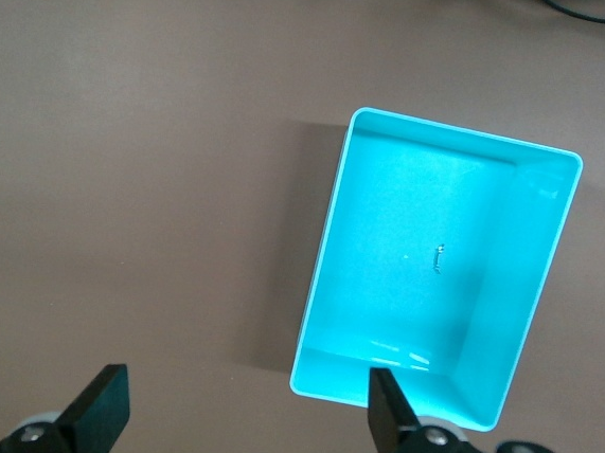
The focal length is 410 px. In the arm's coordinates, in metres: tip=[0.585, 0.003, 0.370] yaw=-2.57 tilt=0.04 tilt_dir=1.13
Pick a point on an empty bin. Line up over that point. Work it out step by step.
Empty bin: pixel (531, 310)
Going straight down, the gripper lands at: (277, 233)
Offset right in the picture ≈ 0.281 m
Offset up in the picture ≈ -0.076 m
Picture right, in the arm's axes = (cos(yaw), sin(yaw)) = (cos(-2.57), sin(-2.57)) = (-0.841, -0.541)
Picture up, in the arm's axes = (-sin(yaw), cos(yaw)) = (0.541, -0.841)
Move = offset right * picture right + offset up * picture up = 0.281 * (-0.841, -0.541) + (-0.076) * (0.541, -0.841) = (-0.277, -0.088) m
Target = tip + move = (0.585, 0.003) + (-0.277, -0.088) = (0.308, -0.085) m
Distance to move = sqrt((-0.277)^2 + (-0.088)^2) = 0.291 m
Lined up already (within 0.02 m)? 0.291 >= 0.02, so no
